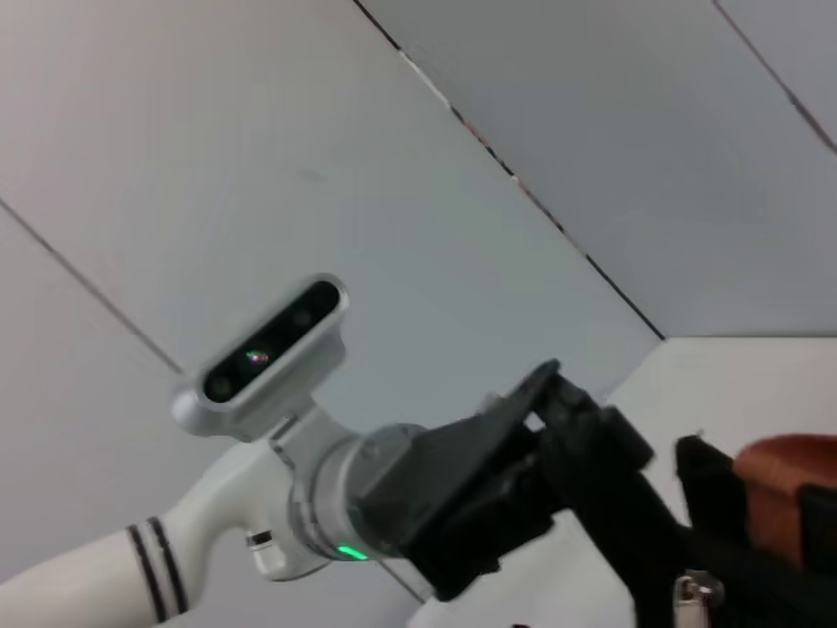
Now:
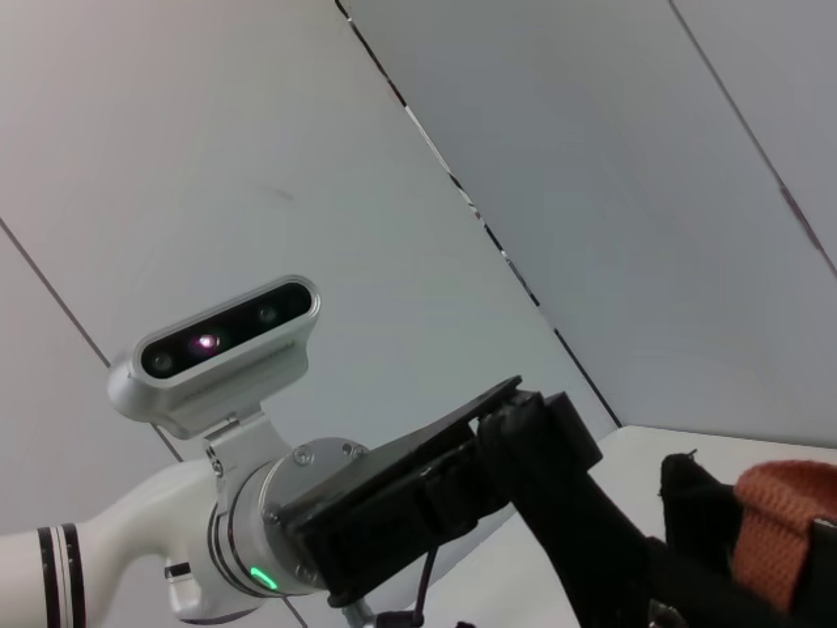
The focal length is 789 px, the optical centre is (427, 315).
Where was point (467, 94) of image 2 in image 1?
[462, 37]
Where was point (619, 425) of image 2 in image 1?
[661, 338]
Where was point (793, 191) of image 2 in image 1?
[799, 92]
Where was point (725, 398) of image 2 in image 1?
[761, 299]
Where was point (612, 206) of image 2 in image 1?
[623, 128]
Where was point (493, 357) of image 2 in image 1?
[528, 292]
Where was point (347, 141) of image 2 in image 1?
[351, 103]
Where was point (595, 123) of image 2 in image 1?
[593, 50]
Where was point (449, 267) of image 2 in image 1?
[471, 211]
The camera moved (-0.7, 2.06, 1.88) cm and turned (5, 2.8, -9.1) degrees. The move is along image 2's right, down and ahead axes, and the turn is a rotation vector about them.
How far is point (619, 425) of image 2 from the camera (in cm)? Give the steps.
Match in image 1: (661, 338)
Lens distortion: small
Corrected for the turn = (661, 338) rotated by (-5, -2.8, 9.1) degrees = (610, 440)
Disparity in y = 440 - 425 = 15 px
Pixels from centre = 440 - 315 = 125 px
Depth = (focal length * move down - pixels from centre * move ahead) / disparity = (789 * 2.06 - 125 * 1.88) / 15 = (1625.34 - 235) / 15 = 1390.34 / 15 = 92.7 cm
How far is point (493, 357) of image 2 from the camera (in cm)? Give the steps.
Match in image 1: (528, 292)
Lens distortion: small
Corrected for the turn = (528, 292) rotated by (-5, -2.8, 9.1) degrees = (486, 374)
Disparity in y = 374 - 357 = 17 px
Pixels from centre = 374 - 315 = 59 px
Depth = (focal length * move down - pixels from centre * move ahead) / disparity = (789 * 2.06 - 59 * 1.88) / 17 = (1625.34 - 110.92) / 17 = 1514.42 / 17 = 89.1 cm
